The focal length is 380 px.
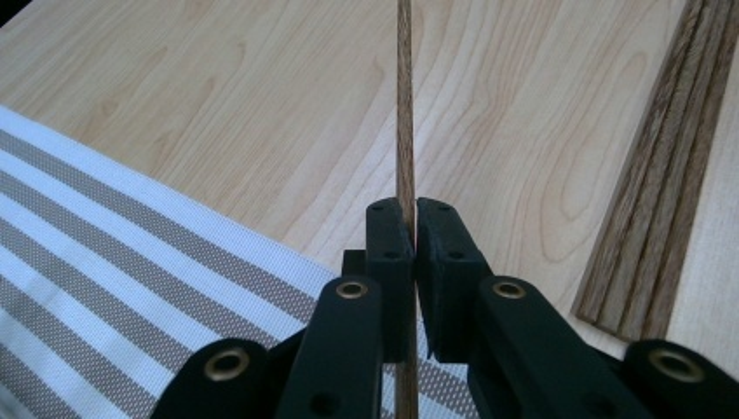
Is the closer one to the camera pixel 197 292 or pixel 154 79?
pixel 197 292

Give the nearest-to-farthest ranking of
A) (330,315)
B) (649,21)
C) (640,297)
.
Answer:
(330,315) → (640,297) → (649,21)

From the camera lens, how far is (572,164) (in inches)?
6.76

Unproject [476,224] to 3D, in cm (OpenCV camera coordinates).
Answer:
(4.9, 0.7, 16.8)

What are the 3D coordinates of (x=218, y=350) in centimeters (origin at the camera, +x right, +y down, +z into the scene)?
(-2.3, 2.2, 5.8)

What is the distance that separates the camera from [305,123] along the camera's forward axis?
21.2 centimetres

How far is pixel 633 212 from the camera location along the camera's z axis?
0.512 feet

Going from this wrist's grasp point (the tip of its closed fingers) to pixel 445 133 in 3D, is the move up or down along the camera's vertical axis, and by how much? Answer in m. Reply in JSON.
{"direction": "up", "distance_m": 0.045}

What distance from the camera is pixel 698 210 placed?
153 millimetres

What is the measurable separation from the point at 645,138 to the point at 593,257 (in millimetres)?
64

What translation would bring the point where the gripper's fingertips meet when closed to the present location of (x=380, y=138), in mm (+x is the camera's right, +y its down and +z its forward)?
(-4, -43, 85)

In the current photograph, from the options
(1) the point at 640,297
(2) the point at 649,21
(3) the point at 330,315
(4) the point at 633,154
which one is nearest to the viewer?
(3) the point at 330,315

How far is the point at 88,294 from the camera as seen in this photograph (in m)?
0.189

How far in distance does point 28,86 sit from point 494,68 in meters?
0.325

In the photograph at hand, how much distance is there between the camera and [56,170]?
231 millimetres

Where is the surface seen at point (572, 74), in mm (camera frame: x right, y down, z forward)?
(105, -69, 193)

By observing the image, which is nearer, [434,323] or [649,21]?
[434,323]

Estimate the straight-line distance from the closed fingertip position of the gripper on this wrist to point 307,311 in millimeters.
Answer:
75

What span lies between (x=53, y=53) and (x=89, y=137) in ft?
0.359

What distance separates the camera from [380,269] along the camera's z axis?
77 mm

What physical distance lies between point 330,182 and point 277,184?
0.093 ft

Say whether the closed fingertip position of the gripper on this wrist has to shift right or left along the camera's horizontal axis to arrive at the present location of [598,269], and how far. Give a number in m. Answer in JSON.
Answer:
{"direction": "right", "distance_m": 0.080}

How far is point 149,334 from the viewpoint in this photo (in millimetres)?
174

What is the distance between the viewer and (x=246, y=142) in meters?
0.214

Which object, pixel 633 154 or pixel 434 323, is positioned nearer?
pixel 434 323

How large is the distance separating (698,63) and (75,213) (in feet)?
1.097

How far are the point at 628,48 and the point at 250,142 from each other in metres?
0.207
